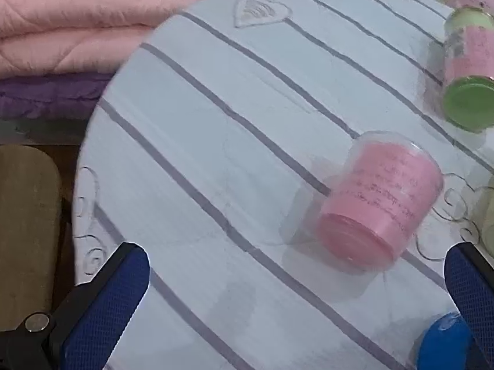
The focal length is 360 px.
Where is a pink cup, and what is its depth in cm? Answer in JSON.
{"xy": [390, 183], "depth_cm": 19.9}
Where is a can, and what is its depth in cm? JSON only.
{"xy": [475, 92], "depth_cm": 27.8}
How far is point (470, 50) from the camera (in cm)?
29.4
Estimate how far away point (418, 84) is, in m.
0.336
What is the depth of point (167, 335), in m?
0.173
